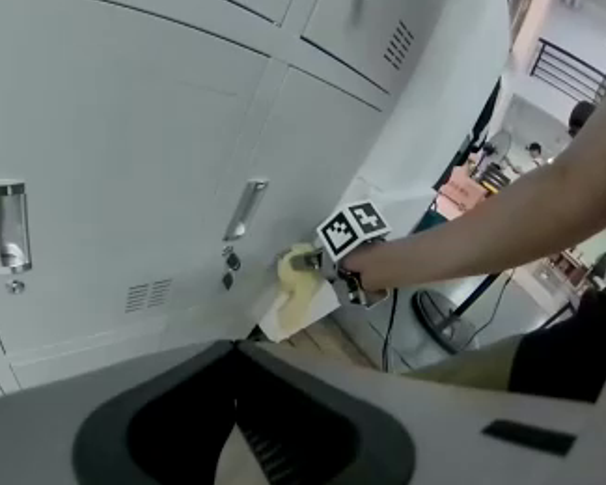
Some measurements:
the spot at pixel x=385, y=166 depth value (inches): 22
measured distance the spot at pixel x=431, y=15 to the spot at pixel x=385, y=166 (inches): 11
Euclidean distance the spot at pixel x=366, y=23 to the spot at pixel x=187, y=109 (inches): 10
farther from camera (the spot at pixel x=345, y=103 vs the spot at pixel x=366, y=23): spot at pixel x=345, y=103
the spot at pixel x=118, y=142 distance from lens (inches): 7
the spot at pixel x=431, y=15 depth value (inches): 15
